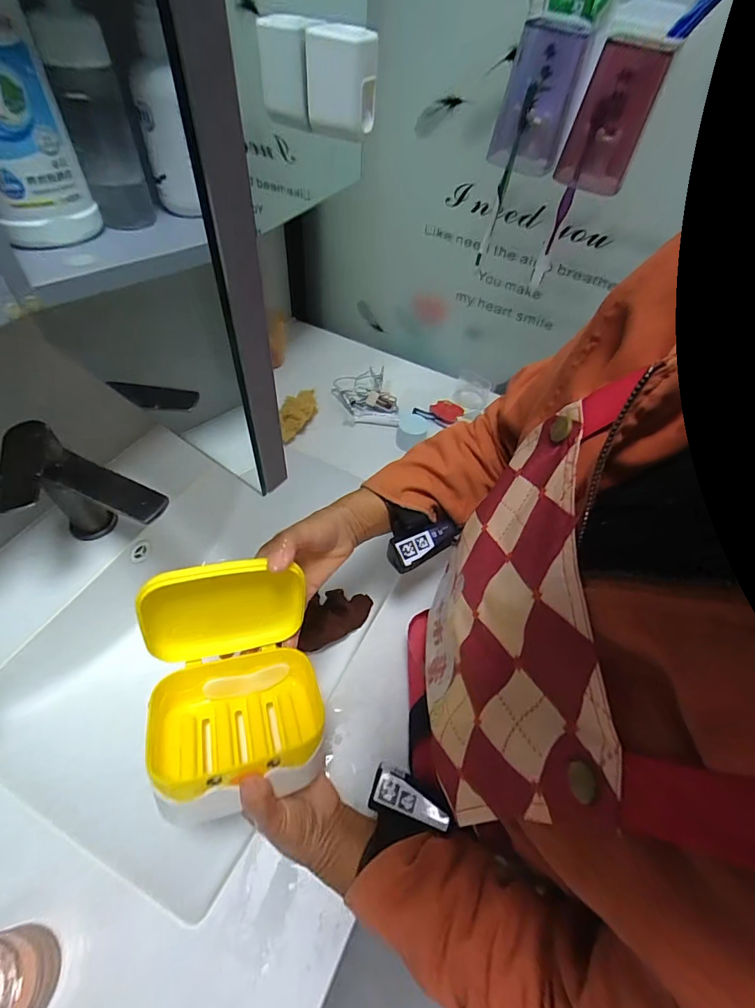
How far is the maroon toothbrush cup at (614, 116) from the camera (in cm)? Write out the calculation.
Endpoints: (642, 42), (582, 191)
Actual size ≈ 15.6 cm
Apparent size = √((642 - 582)² + (191 - 42)²) = 161 px
Focal length ≈ 430 px
Distance = focal length · actual size / apparent size = 430 · 15.6 / 161 = 41.7 cm
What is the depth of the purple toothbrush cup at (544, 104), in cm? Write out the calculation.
Endpoints: (567, 16), (523, 173)
Actual size ≈ 16.2 cm
Apparent size = √((567 - 523)² + (173 - 16)²) = 163 px
Distance = focal length · actual size / apparent size = 430 · 16.2 / 163 = 42.7 cm
